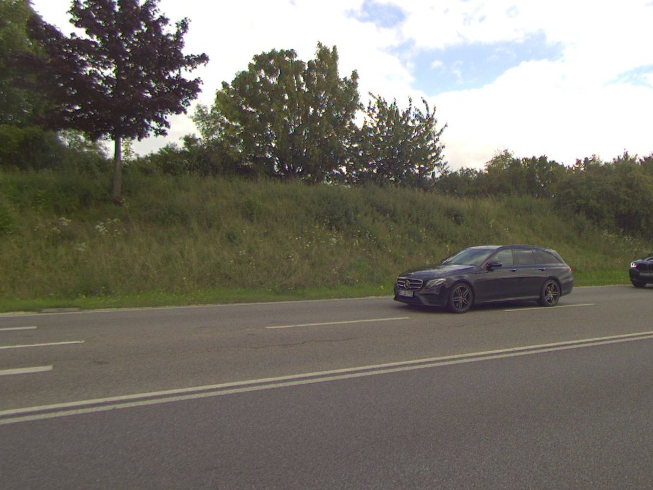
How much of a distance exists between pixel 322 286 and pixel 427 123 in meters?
14.3

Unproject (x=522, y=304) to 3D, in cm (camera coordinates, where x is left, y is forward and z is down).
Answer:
(-455, 1223, 134)

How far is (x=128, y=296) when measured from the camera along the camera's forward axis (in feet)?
42.9

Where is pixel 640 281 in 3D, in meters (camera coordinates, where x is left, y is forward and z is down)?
(-11.87, 19.66, 1.34)

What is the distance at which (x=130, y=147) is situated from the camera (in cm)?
2556

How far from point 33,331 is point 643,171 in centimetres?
3158

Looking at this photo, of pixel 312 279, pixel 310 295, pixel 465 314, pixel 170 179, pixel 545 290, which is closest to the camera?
pixel 465 314

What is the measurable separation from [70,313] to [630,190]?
96.4ft

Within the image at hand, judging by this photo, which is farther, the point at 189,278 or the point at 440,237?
the point at 440,237

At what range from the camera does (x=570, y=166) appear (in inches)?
1187

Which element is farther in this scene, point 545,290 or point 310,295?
point 310,295

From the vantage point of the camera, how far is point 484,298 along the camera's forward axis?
1199 cm

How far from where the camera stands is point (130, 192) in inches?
797

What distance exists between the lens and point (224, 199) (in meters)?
21.0

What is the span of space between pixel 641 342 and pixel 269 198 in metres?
16.3

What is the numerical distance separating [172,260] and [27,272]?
381 cm

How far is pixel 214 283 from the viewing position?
16.4m

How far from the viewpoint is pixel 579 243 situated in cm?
2711

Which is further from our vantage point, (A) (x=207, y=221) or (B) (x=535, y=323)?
(A) (x=207, y=221)

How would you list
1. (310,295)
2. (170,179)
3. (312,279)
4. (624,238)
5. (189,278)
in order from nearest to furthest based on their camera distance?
(310,295) → (189,278) → (312,279) → (170,179) → (624,238)

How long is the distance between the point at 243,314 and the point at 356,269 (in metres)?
8.84

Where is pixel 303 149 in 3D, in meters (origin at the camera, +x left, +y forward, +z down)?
(1.24, 29.34, -5.05)

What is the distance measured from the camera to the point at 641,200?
97.8 feet
